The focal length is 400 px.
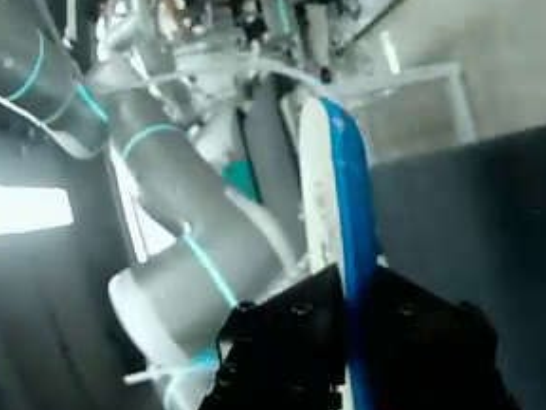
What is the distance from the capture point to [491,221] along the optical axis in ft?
1.12

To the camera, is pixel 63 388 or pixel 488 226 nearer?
pixel 488 226

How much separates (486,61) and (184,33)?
310.7 cm

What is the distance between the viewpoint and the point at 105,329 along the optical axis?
436.4 centimetres

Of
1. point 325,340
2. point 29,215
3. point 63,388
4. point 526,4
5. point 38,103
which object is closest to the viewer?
point 325,340

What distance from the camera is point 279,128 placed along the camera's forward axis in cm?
127.1

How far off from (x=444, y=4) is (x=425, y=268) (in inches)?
46.54

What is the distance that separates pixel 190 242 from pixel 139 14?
1065 mm

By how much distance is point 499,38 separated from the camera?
3.406ft

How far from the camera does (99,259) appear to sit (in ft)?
15.67

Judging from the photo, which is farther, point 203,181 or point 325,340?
point 203,181

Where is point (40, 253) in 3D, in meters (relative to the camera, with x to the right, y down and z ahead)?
(-2.248, 0.561, 3.386)

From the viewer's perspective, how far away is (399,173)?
0.51 metres

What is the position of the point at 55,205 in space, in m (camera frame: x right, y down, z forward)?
(-1.768, 0.089, 2.918)

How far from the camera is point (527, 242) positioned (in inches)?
11.69

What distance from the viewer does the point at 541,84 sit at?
931mm

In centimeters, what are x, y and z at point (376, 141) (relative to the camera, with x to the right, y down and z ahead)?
(59.0, -35.9, 222.0)

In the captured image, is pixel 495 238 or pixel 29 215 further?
pixel 29 215

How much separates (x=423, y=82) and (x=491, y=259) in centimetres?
123.4

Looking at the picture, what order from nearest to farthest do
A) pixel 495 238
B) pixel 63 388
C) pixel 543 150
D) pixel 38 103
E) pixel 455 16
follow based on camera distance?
pixel 543 150, pixel 495 238, pixel 38 103, pixel 455 16, pixel 63 388

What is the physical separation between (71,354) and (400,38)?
3.91 metres

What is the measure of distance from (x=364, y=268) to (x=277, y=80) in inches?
46.83

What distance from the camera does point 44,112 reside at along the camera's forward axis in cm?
43.4
